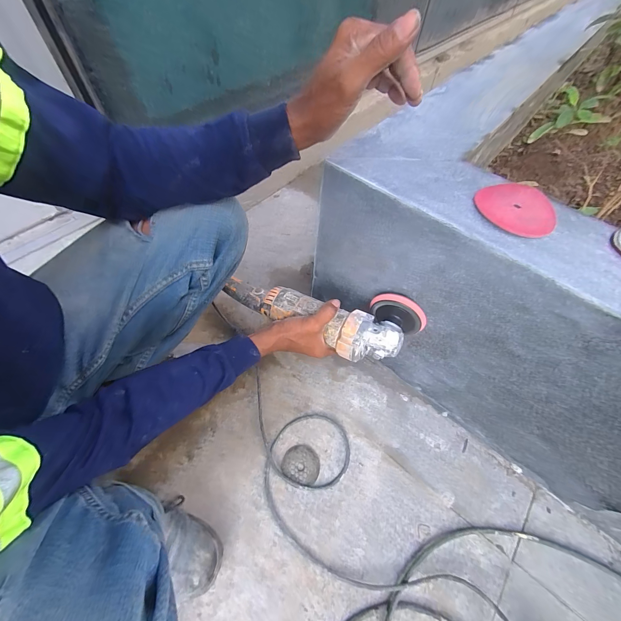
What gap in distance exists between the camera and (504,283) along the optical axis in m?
0.345

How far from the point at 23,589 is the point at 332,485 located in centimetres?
46.1

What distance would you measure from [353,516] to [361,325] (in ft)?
1.158

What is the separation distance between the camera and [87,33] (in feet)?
1.556

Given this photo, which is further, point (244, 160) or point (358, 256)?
point (358, 256)

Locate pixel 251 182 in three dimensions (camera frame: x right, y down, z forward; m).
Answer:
(-0.070, -0.154, 0.345)

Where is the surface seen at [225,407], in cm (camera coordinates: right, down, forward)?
(-17.8, 20.3, 60.3)

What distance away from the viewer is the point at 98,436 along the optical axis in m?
0.292

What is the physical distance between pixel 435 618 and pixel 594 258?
563 millimetres

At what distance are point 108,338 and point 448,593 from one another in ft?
2.113

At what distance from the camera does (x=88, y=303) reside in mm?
362

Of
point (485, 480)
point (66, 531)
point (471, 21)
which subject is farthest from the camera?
point (471, 21)

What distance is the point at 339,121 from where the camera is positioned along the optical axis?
0.923ft

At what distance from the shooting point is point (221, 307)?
73.5 cm

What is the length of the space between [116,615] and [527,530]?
25.43 inches

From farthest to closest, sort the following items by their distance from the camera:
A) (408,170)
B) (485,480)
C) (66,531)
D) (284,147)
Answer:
(485,480) → (408,170) → (284,147) → (66,531)

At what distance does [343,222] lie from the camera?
18.15 inches

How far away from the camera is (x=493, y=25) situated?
1676 mm

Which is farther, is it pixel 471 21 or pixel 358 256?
pixel 471 21

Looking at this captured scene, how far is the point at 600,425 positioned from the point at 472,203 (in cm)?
34.1

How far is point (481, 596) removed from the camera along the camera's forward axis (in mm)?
451

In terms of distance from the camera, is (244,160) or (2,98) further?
(244,160)

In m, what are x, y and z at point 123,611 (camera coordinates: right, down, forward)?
(-0.099, 0.159, 0.152)
